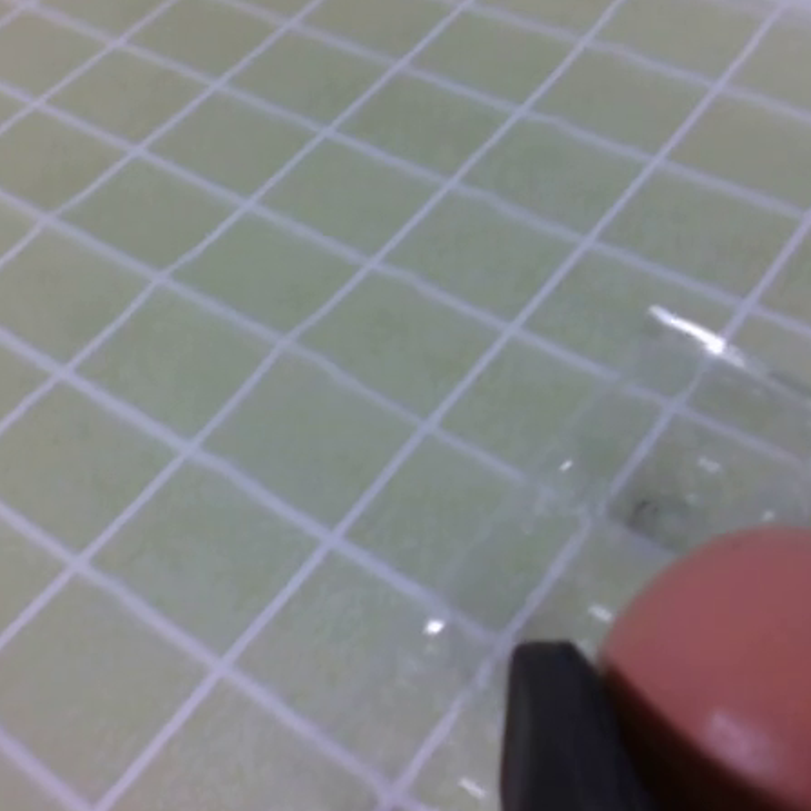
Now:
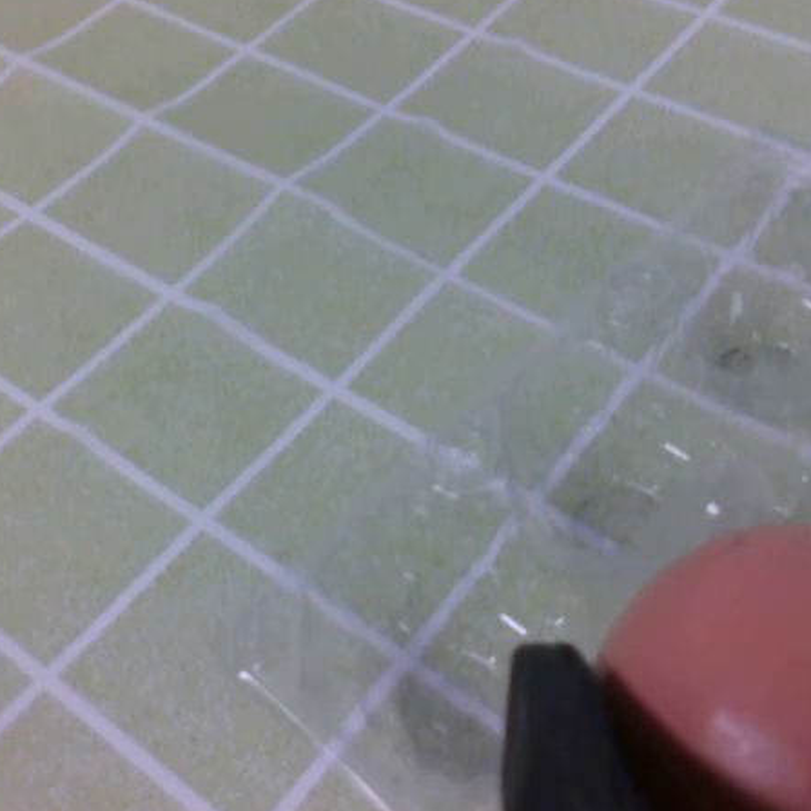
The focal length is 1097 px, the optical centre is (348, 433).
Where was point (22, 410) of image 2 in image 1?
[63, 565]
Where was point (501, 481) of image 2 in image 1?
[478, 628]
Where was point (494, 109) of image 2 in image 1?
[468, 262]
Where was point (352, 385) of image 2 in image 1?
[347, 535]
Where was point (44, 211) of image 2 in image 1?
[75, 370]
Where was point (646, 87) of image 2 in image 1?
[600, 238]
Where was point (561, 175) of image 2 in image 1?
[525, 326]
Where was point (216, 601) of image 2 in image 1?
[236, 743]
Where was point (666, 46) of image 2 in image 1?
[621, 195]
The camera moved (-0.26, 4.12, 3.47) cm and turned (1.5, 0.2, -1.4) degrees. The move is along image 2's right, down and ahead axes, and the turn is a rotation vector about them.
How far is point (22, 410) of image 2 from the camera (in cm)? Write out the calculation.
Same point in image 1: (63, 565)
Lens distortion: small
Corrected for the turn = (63, 565) rotated by (-1.5, -0.2, 1.4) degrees = (54, 587)
Shift in y = 587 - 410 = 177 px
Pixels from centre = 587 - 433 = 154 px
Depth = (focal length * move down - pixels from centre * move ahead) / shift = (1097 * 4.12 - 154 * 3.47) / 177 = (4519.64 - 534.38) / 177 = 3985.26 / 177 = 22.5 cm
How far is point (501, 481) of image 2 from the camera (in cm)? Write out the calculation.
Same point in image 1: (478, 628)
Lens distortion: small
Corrected for the turn = (478, 628) rotated by (-1.5, -0.2, 1.4) degrees = (470, 661)
Shift in y = 661 - 481 = 180 px
Pixels from centre = 661 - 433 = 228 px
Depth = (focal length * move down - pixels from centre * move ahead) / shift = (1097 * 4.12 - 228 * 3.47) / 180 = (4519.64 - 791.16) / 180 = 3728.48 / 180 = 20.7 cm
